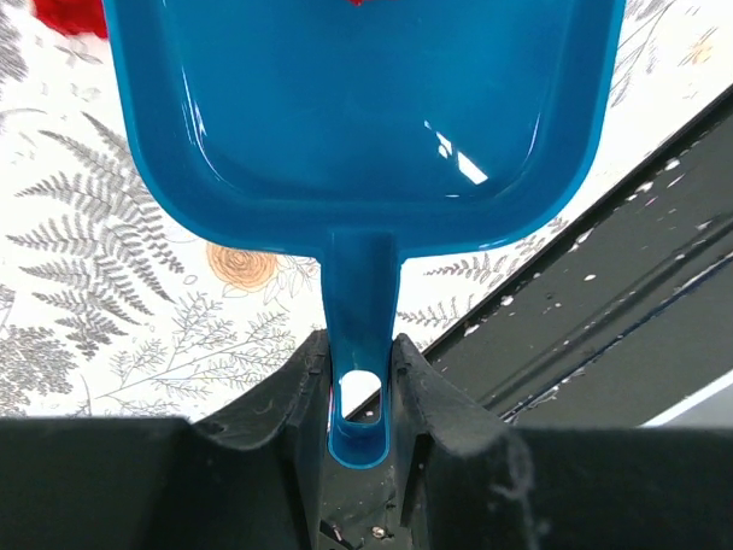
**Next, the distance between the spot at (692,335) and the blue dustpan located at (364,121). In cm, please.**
about 22.4 cm

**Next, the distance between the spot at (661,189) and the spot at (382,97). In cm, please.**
about 16.4 cm

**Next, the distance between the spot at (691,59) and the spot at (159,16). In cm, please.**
about 20.8 cm

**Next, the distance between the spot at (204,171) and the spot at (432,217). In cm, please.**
about 6.6 cm

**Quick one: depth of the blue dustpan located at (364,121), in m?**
about 0.132 m

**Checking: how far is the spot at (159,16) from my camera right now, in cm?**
about 12.2 cm

